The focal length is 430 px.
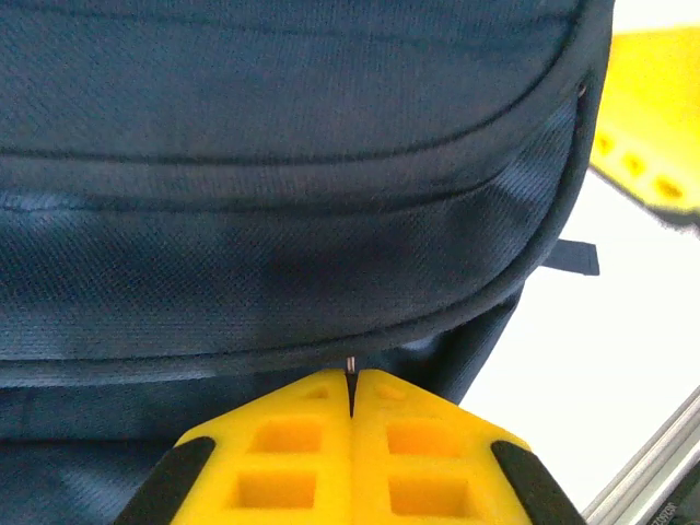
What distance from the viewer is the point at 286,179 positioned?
8.0 cm

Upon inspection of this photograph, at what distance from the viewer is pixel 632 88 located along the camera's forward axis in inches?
4.83

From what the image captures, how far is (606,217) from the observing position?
1.074 ft

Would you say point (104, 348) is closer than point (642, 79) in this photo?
Yes

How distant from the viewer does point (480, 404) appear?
0.253 metres

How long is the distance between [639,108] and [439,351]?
91 mm

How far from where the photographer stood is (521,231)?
0.314 feet

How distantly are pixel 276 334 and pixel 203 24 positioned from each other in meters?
0.059

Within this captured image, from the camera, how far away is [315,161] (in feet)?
0.266

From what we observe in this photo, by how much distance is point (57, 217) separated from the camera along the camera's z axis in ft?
0.242

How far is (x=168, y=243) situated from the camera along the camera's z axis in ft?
0.260

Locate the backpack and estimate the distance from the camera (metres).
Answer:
(273,164), 0.079 metres

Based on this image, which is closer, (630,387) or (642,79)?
(642,79)

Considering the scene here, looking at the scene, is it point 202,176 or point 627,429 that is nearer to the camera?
point 202,176

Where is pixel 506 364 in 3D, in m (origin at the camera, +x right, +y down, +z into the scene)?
(0.099, 0.065, 0.266)

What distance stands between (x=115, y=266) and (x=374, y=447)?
0.182 ft

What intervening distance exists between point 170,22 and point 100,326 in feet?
0.184

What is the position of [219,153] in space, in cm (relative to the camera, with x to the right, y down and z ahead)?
(-2.3, -1.9, 7.6)
